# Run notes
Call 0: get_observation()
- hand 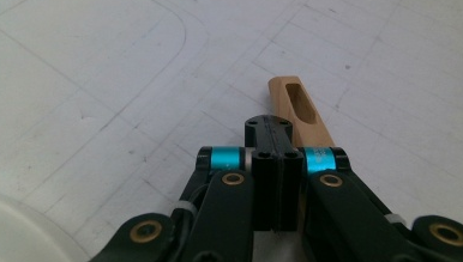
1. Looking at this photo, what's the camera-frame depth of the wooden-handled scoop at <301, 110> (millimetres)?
99 millimeters.
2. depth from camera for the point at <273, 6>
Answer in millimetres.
157 millimeters.
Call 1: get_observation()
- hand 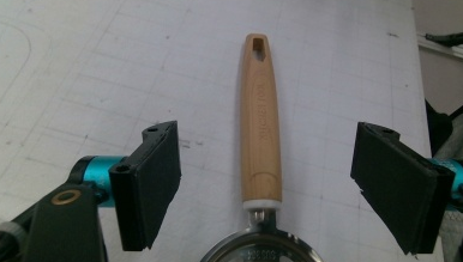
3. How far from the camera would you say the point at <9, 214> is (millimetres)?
134 millimeters.
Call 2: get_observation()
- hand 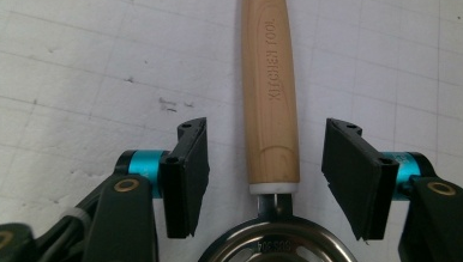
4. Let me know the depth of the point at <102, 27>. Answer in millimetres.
123 millimeters.
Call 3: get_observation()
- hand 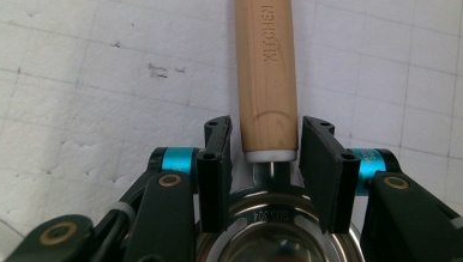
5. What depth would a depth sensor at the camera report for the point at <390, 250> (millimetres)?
54 millimeters.
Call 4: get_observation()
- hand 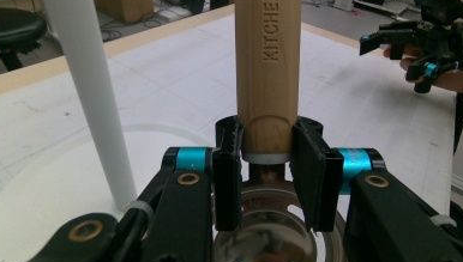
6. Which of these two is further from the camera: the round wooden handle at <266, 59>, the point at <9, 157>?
The point at <9, 157>.
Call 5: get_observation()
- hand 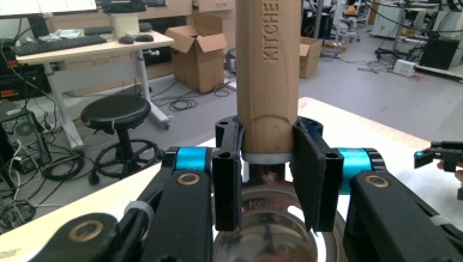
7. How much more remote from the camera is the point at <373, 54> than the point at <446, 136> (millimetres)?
1999 millimeters.
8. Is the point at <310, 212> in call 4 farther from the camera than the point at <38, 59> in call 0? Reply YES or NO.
NO.
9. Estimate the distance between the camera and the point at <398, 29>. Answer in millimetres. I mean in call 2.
139 millimeters.
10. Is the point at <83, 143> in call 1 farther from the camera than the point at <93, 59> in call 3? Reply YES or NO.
YES.
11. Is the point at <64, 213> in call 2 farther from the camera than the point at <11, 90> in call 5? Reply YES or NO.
NO.
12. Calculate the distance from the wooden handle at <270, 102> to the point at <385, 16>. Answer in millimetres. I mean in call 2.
96 millimeters.
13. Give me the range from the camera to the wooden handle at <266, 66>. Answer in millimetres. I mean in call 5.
90 millimeters.
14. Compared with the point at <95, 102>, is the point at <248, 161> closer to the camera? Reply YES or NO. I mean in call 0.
YES.
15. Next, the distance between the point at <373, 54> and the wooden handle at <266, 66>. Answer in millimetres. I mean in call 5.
4621 millimeters.
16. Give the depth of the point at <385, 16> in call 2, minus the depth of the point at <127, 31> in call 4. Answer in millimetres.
-1862 millimeters.
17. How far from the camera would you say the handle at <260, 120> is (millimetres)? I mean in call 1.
147 millimeters.
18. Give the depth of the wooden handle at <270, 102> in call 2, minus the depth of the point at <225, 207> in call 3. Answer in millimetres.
30 millimeters.
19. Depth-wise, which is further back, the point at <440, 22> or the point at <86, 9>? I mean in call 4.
The point at <440, 22>.
